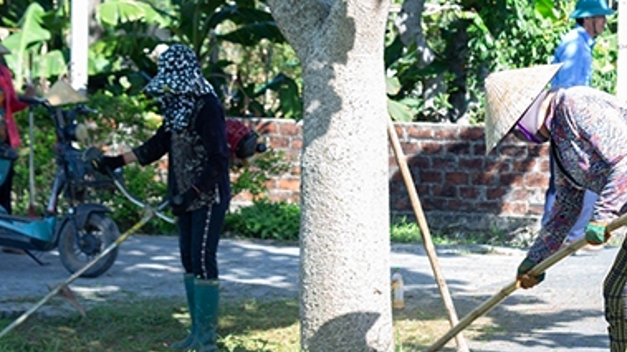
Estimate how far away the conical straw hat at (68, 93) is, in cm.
966.4
